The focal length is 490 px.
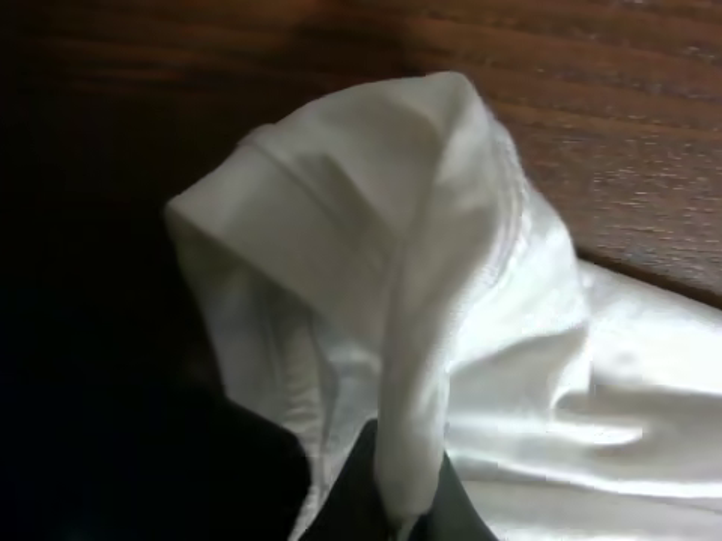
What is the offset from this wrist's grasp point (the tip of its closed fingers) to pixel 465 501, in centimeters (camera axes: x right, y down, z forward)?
(0.6, -0.4, -3.3)

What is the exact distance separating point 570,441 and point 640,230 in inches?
2.05

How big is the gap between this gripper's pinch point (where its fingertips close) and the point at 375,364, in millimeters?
21

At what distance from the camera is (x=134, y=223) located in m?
0.10

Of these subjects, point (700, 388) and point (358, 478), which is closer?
point (358, 478)

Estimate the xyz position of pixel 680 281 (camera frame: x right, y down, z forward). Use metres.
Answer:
(0.076, 0.003, 0.110)

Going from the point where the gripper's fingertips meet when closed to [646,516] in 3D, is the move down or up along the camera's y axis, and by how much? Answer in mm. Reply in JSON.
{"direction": "down", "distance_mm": 30}

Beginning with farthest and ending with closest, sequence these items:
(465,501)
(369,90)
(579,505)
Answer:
(579,505) → (369,90) → (465,501)

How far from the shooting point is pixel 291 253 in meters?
0.10

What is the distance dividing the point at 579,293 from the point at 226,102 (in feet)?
0.28

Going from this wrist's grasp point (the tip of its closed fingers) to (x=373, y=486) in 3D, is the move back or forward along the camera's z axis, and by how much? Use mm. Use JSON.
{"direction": "back", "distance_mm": 27}

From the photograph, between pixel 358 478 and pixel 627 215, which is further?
pixel 627 215

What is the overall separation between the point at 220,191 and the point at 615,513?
124mm

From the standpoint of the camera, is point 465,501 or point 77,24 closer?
point 465,501

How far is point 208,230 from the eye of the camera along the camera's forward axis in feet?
0.34

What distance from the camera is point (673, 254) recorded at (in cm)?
10.8

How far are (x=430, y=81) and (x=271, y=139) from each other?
0.107 feet

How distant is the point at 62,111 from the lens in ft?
0.33

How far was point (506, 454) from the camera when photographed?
114 mm

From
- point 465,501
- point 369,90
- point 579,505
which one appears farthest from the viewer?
point 579,505

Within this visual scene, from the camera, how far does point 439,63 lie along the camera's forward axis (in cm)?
9.6

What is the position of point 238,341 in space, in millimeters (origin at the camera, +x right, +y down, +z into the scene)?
(-28, 16, 114)

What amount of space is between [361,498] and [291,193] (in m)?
0.06

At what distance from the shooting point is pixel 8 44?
0.315ft

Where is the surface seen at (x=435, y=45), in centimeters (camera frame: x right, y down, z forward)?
(1.5, -4.4, 9.5)

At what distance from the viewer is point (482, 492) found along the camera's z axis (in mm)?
120

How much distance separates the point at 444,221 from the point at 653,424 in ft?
0.25
